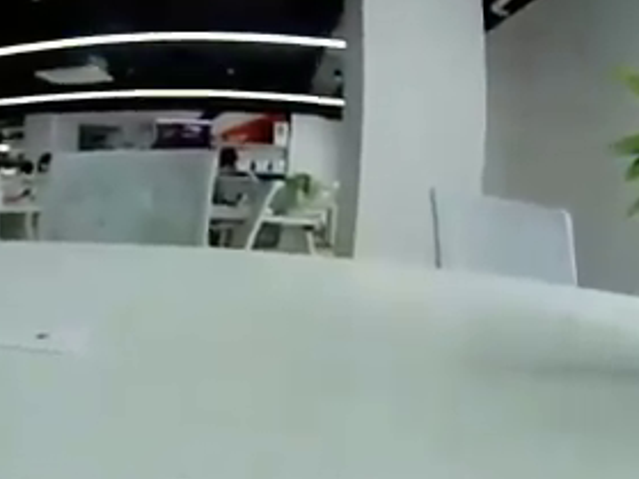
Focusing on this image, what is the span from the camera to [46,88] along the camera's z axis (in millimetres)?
3977

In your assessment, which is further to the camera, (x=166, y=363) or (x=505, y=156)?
(x=505, y=156)

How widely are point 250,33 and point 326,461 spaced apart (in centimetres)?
420.9

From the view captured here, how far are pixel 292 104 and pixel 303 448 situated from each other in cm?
447.2

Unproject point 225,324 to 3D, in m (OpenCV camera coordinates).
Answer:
(-0.077, 0.070, 0.389)

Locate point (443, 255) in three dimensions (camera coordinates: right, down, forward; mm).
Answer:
(281, 29, 1074)

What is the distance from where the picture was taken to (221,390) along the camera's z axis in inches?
9.95

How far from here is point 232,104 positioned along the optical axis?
174.00 inches

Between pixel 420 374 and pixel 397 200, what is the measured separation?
2381 mm

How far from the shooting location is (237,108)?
4.432 m

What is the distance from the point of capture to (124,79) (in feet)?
13.783

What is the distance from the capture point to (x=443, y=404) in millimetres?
272

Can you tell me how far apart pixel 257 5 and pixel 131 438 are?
3.967 meters

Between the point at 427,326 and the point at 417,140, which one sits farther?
the point at 417,140

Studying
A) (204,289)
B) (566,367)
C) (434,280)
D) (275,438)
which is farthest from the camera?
(434,280)

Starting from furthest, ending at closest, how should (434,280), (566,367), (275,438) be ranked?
1. (434,280)
2. (566,367)
3. (275,438)

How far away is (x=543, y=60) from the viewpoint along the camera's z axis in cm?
262.2

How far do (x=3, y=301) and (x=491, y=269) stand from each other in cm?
96.9

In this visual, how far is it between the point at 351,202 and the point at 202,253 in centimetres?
203.0

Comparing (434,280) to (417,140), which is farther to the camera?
(417,140)

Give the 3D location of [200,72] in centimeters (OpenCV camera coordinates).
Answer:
(-103.9, -160.3, 428.5)

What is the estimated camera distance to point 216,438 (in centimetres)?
19.9

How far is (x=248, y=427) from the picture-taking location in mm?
215
